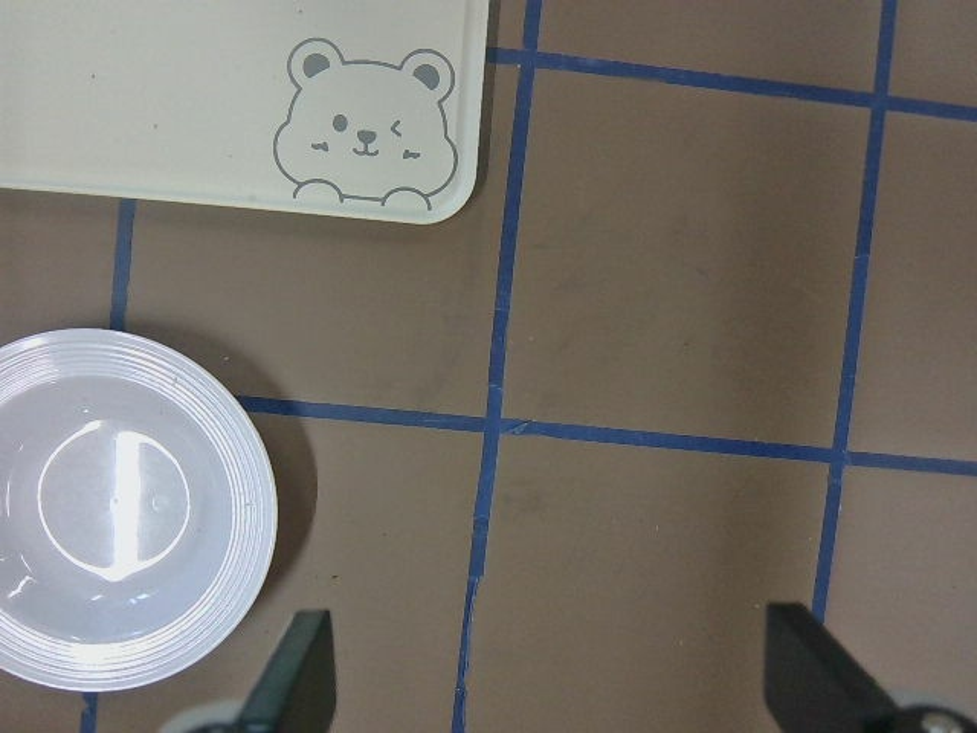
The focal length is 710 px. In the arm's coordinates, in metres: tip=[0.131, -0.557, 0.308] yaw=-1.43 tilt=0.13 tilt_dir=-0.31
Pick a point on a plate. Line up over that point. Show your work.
Plate: at (141, 510)
Going straight down, the gripper lands at: (485, 457)
Gap right in the picture ≈ -0.223 m
Gap up in the picture ≈ -0.027 m
Picture right, in the arm's axes = (cos(yaw), sin(yaw)) = (cos(-1.43), sin(-1.43)) = (0.140, -0.990)
Picture up, in the arm's axes = (-sin(yaw), cos(yaw)) = (0.990, 0.140)
Move = gap right * picture right + gap up * picture up = -0.223 * (0.140, -0.990) + (-0.027) * (0.990, 0.140) = (-0.058, 0.217) m
New position = tip + move = (0.131, -0.557) + (-0.058, 0.217) = (0.073, -0.340) m
Distance to move = sqrt((-0.058)^2 + 0.217^2) = 0.225 m
Lined up already (within 0.02 m)? 0.225 >= 0.02, so no
